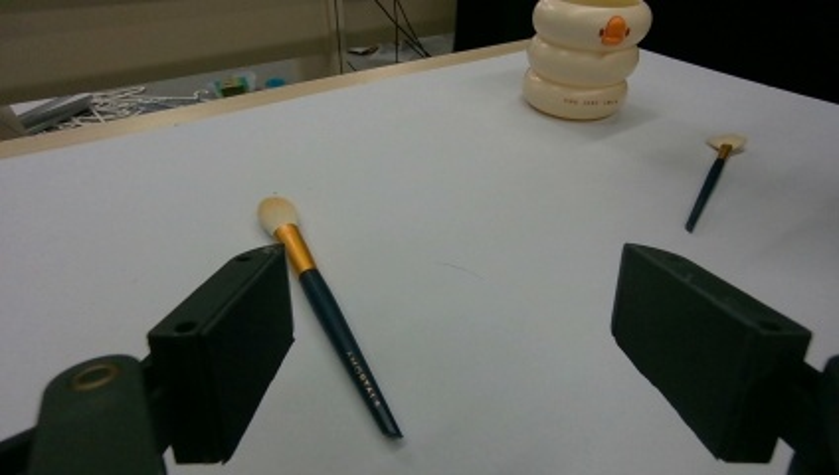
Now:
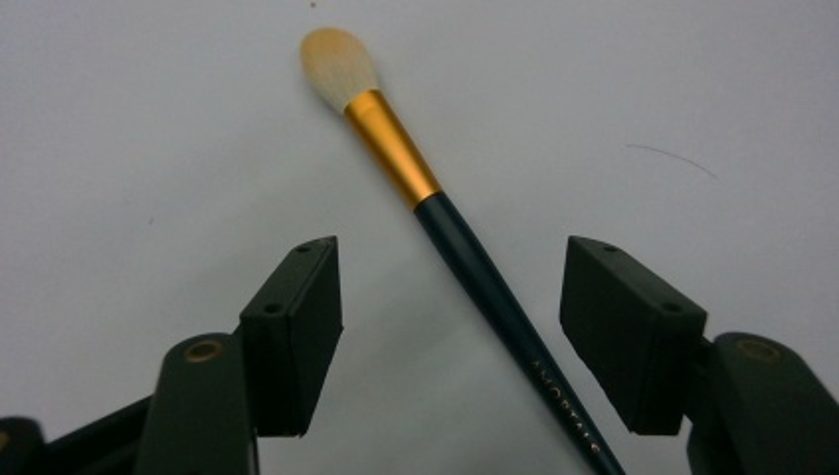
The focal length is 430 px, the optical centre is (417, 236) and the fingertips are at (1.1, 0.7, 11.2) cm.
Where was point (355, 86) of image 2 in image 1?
[283, 220]
